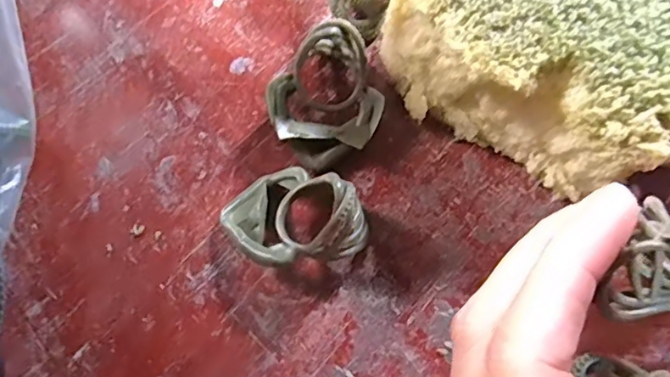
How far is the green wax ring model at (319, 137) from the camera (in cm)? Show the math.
Edge pixels: (301, 42), (362, 148)
True span ≈ 3.8 cm
Apparent span = √((362 - 301)² + (148 - 42)²) = 122 px
Focal length ≈ 530 px
Depth = focal length · true span / apparent span = 530 · 3.8 / 122 = 16.5 cm
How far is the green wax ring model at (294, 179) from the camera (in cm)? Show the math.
Edge pixels: (219, 222), (362, 206)
True span ≈ 4.2 cm
Apparent span = √((362 - 219)² + (222 - 206)²) = 144 px
Depth = focal length · true span / apparent span = 530 · 4.2 / 144 = 15.5 cm
